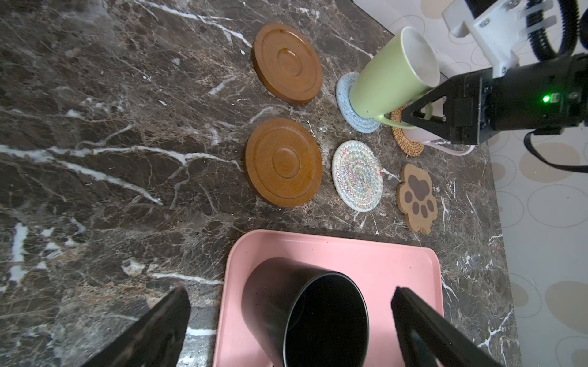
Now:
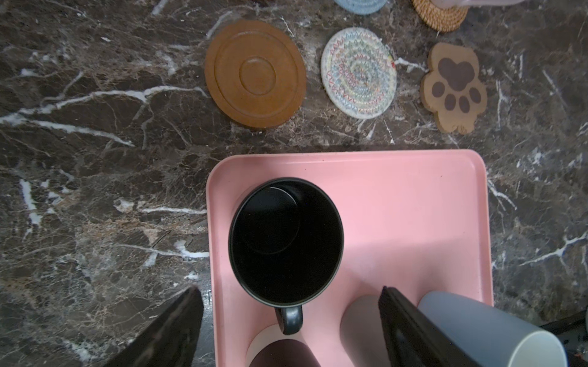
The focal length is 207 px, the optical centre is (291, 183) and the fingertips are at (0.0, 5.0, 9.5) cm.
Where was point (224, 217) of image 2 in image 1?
[236, 290]
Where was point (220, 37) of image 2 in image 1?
[264, 126]
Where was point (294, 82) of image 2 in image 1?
[313, 173]
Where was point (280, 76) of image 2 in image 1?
[303, 166]
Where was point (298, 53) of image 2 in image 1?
[318, 151]
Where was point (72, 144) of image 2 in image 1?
[96, 192]
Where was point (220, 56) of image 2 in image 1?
[260, 140]
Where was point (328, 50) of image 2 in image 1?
[338, 153]
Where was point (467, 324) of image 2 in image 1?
out of view
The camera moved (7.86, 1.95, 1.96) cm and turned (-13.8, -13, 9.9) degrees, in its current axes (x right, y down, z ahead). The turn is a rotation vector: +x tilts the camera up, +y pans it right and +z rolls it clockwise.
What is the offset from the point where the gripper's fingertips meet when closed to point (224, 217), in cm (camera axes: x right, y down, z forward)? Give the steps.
Same point in image 1: (236, 290)
Lens distortion: small
Without the rotation = (236, 290) rotated by (13.8, 13, -9.9) degrees = (300, 234)
Parallax in x = 300 - 224 = 76 px
Pixels from centre = 300 - 291 = 9 px
Depth = (focal length × move right - pixels from centre × move ahead) / parallax = (207 × 7.86 - 9 × 1.96) / 76 = (1627.02 - 17.64) / 76 = 1609.38 / 76 = 21.2 cm
Right of the camera ≈ -6.8 cm
Down from the camera ≈ 3.3 cm
Offset = (right, down, depth) - fingertips = (-6.8, 3.3, 21.2) - (0.0, 5.0, 9.5) = (-6.8, -1.7, 11.7) cm
Between the fingers? no
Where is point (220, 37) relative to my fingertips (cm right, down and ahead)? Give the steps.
Same point in image 1: (264, 126)
Lens distortion: small
Without the rotation = (264, 126) rotated by (13.8, 13, -9.9) degrees = (296, 70)
Parallax in x = 296 - 220 = 76 px
Pixels from centre = 296 - 291 = 5 px
Depth = (focal length × move right - pixels from centre × move ahead) / parallax = (207 × 7.86 - 5 × 1.96) / 76 = (1627.02 - 9.8) / 76 = 1617.22 / 76 = 21.3 cm
Right of the camera ≈ -7.3 cm
Down from the camera ≈ -14.2 cm
Offset = (right, down, depth) - fingertips = (-7.3, -14.2, 21.3) - (0.0, 5.0, 9.5) = (-7.3, -19.2, 11.8) cm
Between the fingers? no
